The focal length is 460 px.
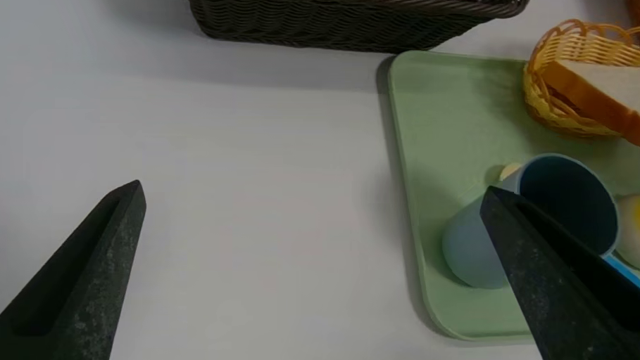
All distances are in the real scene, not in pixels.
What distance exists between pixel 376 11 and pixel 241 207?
0.186m

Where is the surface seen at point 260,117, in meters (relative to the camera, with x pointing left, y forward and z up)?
(0.051, 0.388, 0.052)

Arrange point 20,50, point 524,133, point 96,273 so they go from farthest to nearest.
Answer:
point 524,133 > point 20,50 > point 96,273

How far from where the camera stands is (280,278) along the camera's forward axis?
1.089 ft

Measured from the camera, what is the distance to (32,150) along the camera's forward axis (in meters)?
0.326

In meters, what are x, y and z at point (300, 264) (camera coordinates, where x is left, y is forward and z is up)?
(0.015, 0.341, -0.064)

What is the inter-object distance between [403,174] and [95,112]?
257mm

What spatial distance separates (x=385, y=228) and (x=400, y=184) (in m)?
0.045

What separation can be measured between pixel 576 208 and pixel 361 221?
5.81 inches

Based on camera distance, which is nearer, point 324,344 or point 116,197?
point 116,197

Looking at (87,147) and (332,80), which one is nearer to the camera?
(87,147)

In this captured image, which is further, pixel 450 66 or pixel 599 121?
pixel 450 66

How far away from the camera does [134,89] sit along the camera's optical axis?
14.57 inches

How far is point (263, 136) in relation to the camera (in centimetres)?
38.1

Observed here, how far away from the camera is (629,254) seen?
40.4 cm

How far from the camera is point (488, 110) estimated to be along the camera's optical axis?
17.88 inches

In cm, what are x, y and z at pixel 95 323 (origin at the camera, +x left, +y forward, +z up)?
(4.3, 8.2, -2.8)

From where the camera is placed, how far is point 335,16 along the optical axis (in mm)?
379

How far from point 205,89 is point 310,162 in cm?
10.9

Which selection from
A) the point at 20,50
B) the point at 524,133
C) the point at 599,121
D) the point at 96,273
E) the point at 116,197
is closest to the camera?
the point at 96,273

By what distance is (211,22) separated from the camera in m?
0.381

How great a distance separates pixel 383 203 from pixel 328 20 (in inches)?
6.21

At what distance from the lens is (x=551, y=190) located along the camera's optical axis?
325 millimetres
